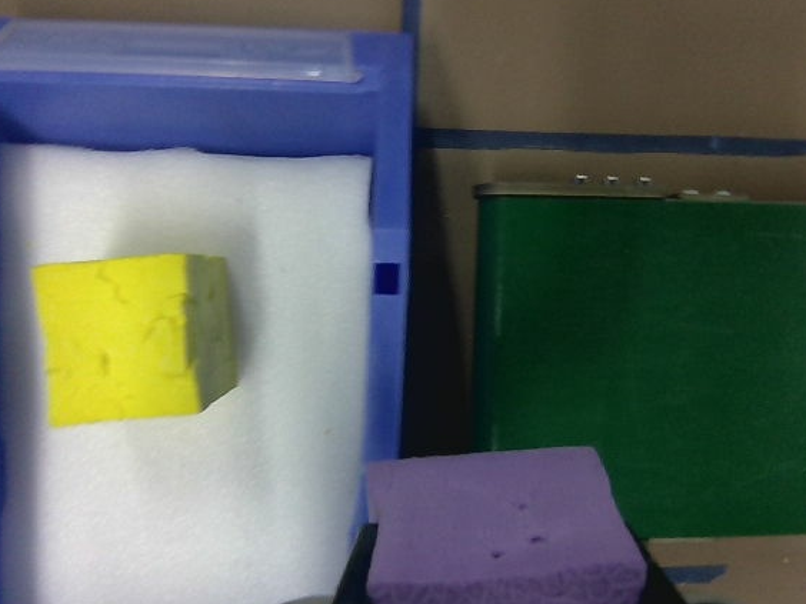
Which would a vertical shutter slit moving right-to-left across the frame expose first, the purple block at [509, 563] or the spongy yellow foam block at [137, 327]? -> the purple block
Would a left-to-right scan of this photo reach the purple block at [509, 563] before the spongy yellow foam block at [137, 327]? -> no
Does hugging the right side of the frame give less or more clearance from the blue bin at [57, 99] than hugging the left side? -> more
